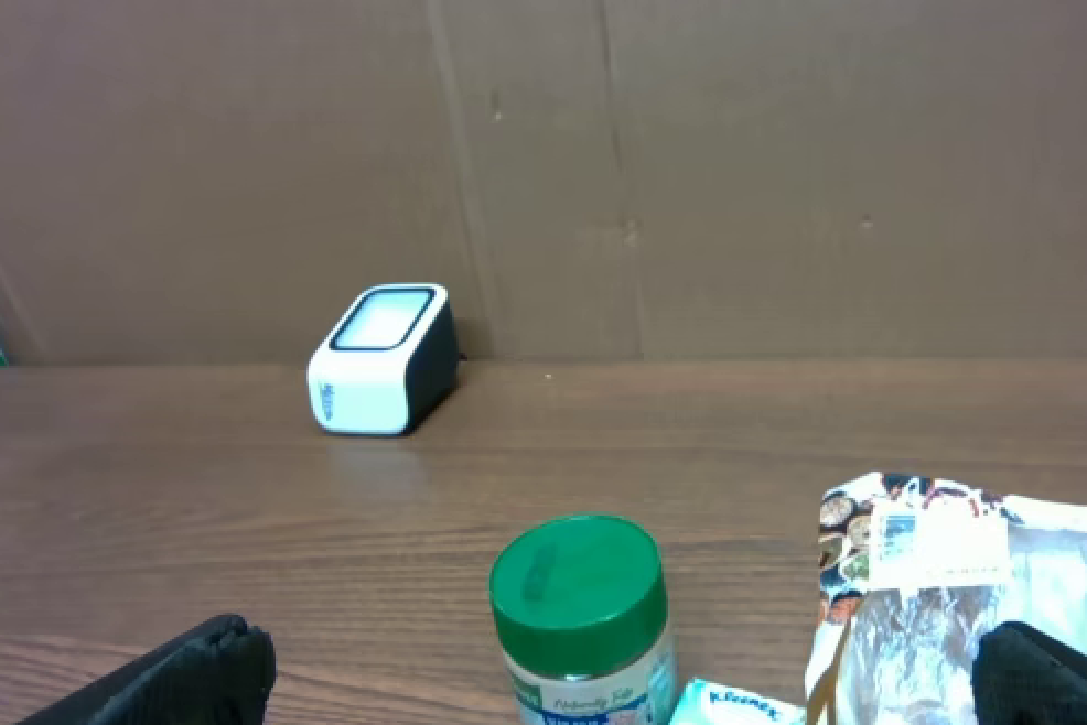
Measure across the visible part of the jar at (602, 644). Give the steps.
True span: about 6.2 cm
Edges: (506, 660), (672, 634)
Span in the image = sqrt((672 - 506)^2 + (660 - 634)^2) = 168 px
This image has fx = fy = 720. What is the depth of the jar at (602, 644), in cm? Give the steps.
Depth = focal length * true span / span in the image = 720 * 6.2 / 168 = 26.6 cm
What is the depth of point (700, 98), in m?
0.547
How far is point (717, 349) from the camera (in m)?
0.640
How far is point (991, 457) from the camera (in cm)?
45.7
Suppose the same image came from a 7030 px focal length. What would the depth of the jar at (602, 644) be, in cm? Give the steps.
Depth = focal length * true span / span in the image = 7030 * 6.2 / 168 = 259.4 cm
